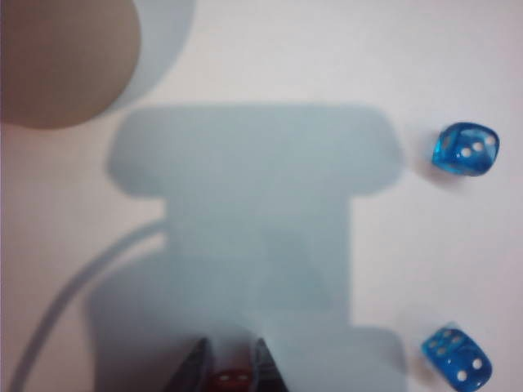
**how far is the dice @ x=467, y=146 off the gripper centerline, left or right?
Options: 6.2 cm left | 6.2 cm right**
6.2 cm right

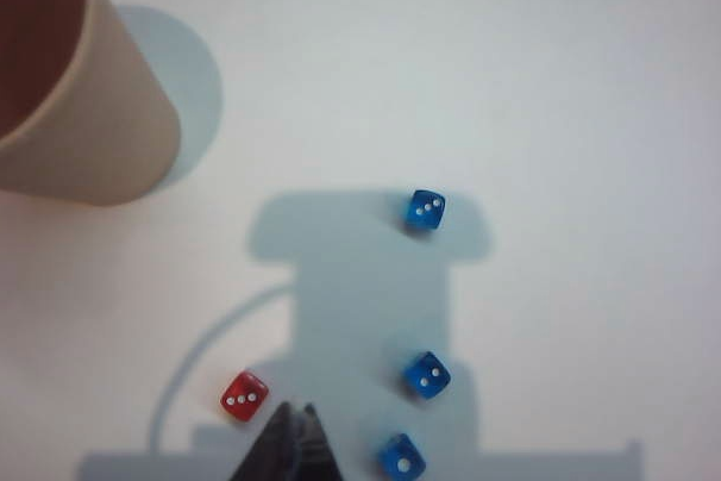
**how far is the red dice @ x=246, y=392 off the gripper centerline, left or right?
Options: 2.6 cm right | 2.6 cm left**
2.6 cm left

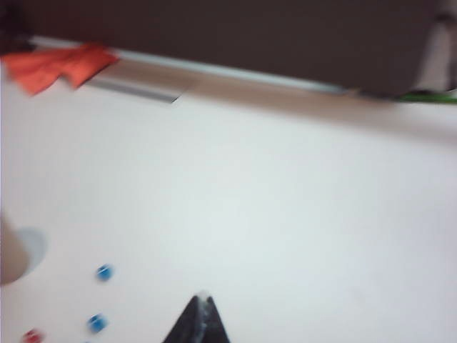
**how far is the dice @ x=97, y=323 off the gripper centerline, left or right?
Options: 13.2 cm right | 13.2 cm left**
13.2 cm left

